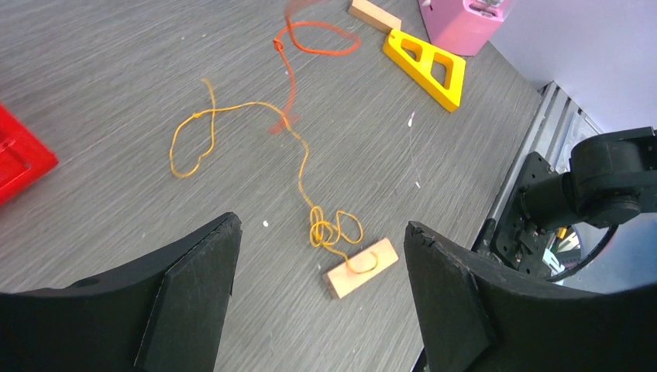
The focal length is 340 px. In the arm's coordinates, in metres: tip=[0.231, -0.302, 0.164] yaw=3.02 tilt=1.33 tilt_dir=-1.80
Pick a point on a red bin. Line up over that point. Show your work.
Red bin: pixel (28, 159)
Going straight down, the gripper lands at: (253, 281)
Offset right in the image ≈ -0.157 m
Offset up in the image ≈ 0.060 m
Image right, in the arm's axes = (cos(yaw), sin(yaw)) = (cos(3.02), sin(3.02)) = (-0.993, 0.121)
Image up, in the arm's axes = (-sin(yaw), cos(yaw)) = (-0.121, -0.993)
Move = offset right × image right + offset up × image up = -0.157 × (-0.993, 0.121) + 0.060 × (-0.121, -0.993) = (0.149, -0.079) m
New position = tip + move = (0.231, -0.302) + (0.149, -0.079) = (0.380, -0.381) m
Length of the move = √(0.149² + (-0.079)²) = 0.169 m
Already lined up (within 0.02 m)? 0.169 ≥ 0.02, so no
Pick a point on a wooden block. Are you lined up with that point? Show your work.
Wooden block: pixel (343, 280)
Going straight down, the gripper lands at: (253, 281)
Offset right in the image ≈ 0.076 m
Offset up in the image ≈ 0.003 m
Image right, in the arm's axes = (cos(yaw), sin(yaw)) = (cos(3.02), sin(3.02)) = (-0.993, 0.121)
Image up, in the arm's axes = (-sin(yaw), cos(yaw)) = (-0.121, -0.993)
Move = offset right × image right + offset up × image up = 0.076 × (-0.993, 0.121) + 0.003 × (-0.121, -0.993) = (-0.076, 0.006) m
New position = tip + move = (0.231, -0.302) + (-0.076, 0.006) = (0.155, -0.296) m
Length of the move = √((-0.076)² + 0.006²) = 0.076 m
Lined up (within 0.02 m)? 0.076 ≥ 0.02, so no
